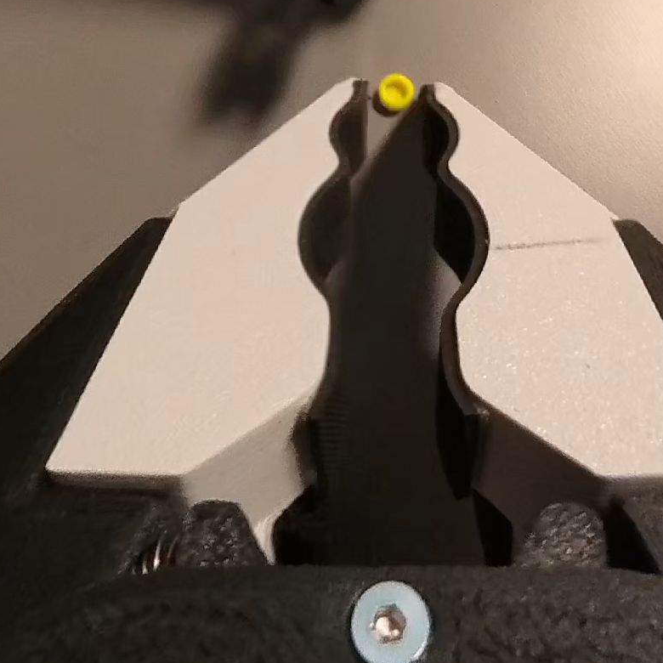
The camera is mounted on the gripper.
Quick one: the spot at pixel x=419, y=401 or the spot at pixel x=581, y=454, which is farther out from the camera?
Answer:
That would be the spot at pixel x=419, y=401.
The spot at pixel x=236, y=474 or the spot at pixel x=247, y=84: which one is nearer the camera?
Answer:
Closer: the spot at pixel x=236, y=474
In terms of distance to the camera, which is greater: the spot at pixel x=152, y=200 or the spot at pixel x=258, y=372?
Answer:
The spot at pixel x=152, y=200 is the farther one.
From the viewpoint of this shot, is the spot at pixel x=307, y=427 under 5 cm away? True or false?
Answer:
false
